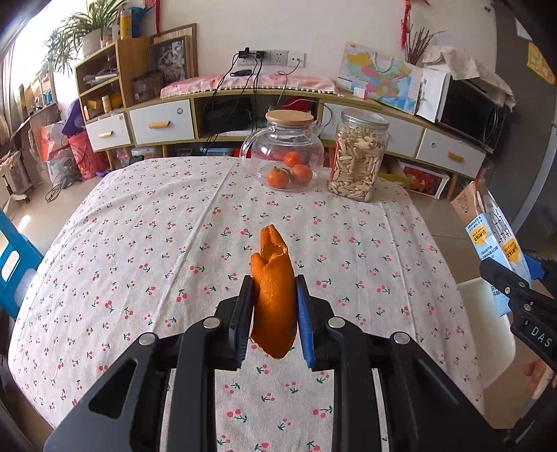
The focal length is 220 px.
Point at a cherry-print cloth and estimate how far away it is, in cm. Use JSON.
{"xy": [161, 242], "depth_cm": 27.9}
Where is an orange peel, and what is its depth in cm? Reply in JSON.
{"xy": [273, 331], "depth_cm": 9.2}
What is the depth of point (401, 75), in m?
0.692
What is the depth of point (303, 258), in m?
0.273
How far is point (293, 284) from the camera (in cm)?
10.9
